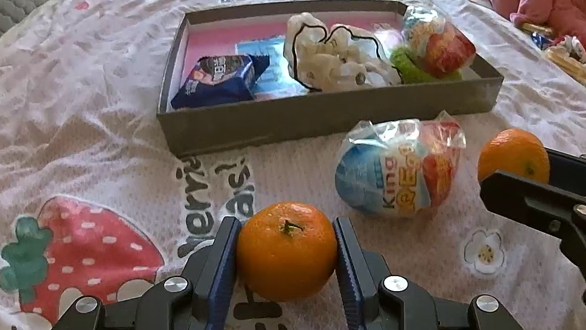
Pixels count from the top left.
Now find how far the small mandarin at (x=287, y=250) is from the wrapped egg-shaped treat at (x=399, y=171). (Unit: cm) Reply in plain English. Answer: The wrapped egg-shaped treat at (x=399, y=171) and the small mandarin at (x=287, y=250) sit about 7.2 cm from each other.
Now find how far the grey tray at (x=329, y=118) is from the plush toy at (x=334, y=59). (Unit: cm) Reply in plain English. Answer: The plush toy at (x=334, y=59) and the grey tray at (x=329, y=118) sit about 4.5 cm from each other.
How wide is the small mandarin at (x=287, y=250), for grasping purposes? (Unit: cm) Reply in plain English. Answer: The small mandarin at (x=287, y=250) has a width of 3.5 cm.
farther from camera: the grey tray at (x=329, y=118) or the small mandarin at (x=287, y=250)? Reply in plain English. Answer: Between the grey tray at (x=329, y=118) and the small mandarin at (x=287, y=250), the greater distance from the camera belongs to the grey tray.
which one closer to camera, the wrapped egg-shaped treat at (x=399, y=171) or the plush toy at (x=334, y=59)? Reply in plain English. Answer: Comparing the wrapped egg-shaped treat at (x=399, y=171) and the plush toy at (x=334, y=59), the smaller distance from the camera belongs to the wrapped egg-shaped treat.
